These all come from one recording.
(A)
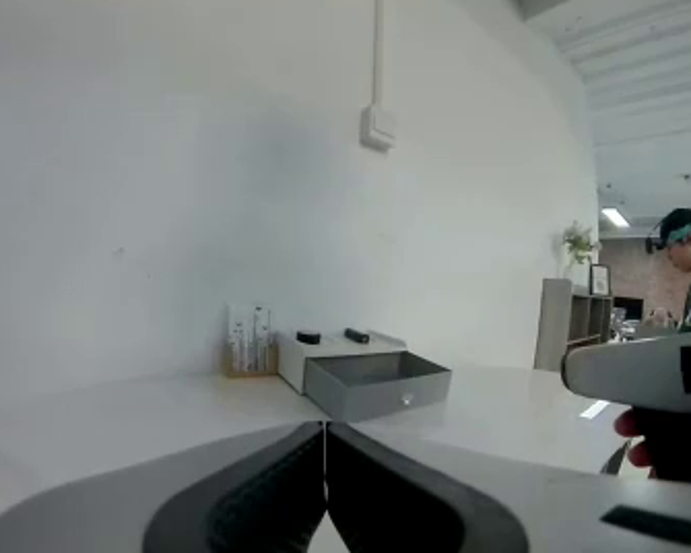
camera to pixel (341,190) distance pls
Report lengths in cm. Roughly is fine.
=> 70
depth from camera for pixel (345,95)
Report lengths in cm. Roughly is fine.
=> 70
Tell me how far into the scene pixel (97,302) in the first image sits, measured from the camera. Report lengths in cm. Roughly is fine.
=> 44
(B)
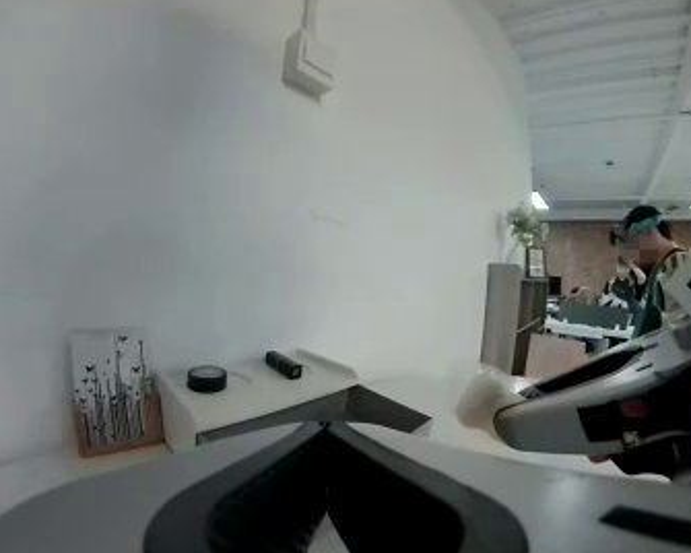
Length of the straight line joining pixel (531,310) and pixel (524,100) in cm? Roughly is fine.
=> 153
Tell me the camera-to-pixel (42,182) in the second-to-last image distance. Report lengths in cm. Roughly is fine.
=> 38
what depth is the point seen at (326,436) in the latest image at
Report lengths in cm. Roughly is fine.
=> 10
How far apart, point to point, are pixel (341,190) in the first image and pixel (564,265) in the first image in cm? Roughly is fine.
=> 137
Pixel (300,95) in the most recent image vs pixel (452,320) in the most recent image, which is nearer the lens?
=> pixel (300,95) in the most recent image
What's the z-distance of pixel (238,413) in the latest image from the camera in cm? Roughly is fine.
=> 30
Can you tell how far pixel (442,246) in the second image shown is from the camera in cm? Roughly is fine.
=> 91
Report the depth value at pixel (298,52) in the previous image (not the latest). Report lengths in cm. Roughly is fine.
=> 62
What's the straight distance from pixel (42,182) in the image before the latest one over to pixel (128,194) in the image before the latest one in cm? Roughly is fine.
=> 16
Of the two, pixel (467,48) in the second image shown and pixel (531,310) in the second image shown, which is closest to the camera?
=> pixel (467,48) in the second image shown
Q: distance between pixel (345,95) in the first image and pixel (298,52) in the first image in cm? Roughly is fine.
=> 15
